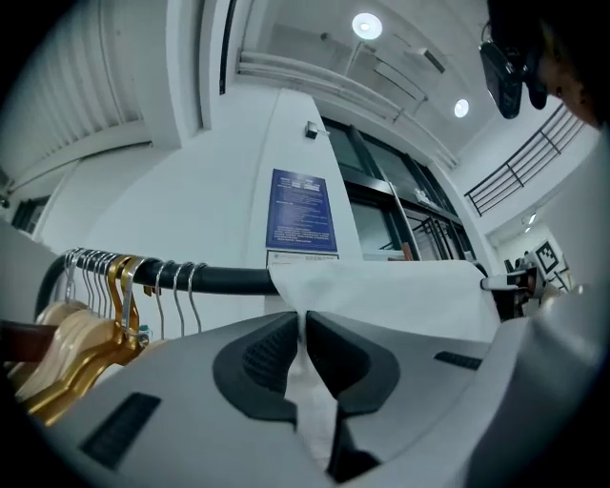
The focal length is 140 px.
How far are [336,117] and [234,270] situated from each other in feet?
11.150

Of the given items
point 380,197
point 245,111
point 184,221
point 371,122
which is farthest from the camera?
point 371,122

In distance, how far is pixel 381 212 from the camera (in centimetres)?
160.3

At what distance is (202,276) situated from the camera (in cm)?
12.3

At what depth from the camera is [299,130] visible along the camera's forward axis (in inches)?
40.90

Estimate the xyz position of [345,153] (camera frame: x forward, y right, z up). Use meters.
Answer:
(2.085, 0.678, 1.427)

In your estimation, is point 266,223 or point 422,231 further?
point 422,231

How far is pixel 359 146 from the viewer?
6.951 feet

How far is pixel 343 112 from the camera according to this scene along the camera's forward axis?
2228 mm

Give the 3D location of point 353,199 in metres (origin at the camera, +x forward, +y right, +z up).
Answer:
(1.500, 0.541, 0.460)

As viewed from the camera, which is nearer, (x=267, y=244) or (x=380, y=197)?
(x=267, y=244)

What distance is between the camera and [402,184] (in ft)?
7.647

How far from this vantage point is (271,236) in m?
0.560

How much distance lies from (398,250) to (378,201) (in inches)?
24.21

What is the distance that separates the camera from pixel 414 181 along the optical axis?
8.645ft

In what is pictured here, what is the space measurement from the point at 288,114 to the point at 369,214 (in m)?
1.355

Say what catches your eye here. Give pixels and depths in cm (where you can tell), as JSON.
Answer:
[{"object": "rail", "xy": [219, 279], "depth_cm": 11.6}, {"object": "cloth", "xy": [399, 301]}]

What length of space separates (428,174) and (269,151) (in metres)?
4.459
